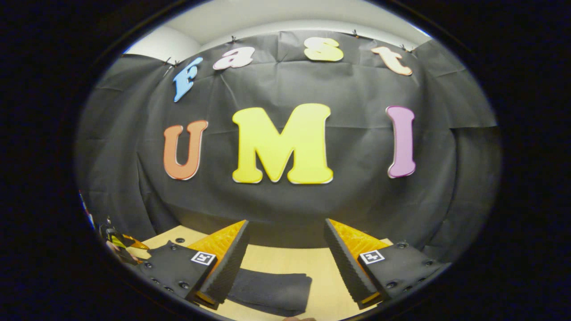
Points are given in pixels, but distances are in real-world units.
est. distance the point at (278, 73) to the point at (241, 64):
240 mm
real distance the point at (300, 106) to the point at (329, 215):
504 mm
the point at (329, 215) depth value:
526 mm
sensor-to-point at (300, 106) distance:
523 mm
depth reading for the point at (270, 99):
541 mm
the point at (386, 154)-the point at (278, 73) closer to camera:
the point at (386, 154)
estimated 3D distance, the point at (386, 154) to the point at (337, 217):
347 mm
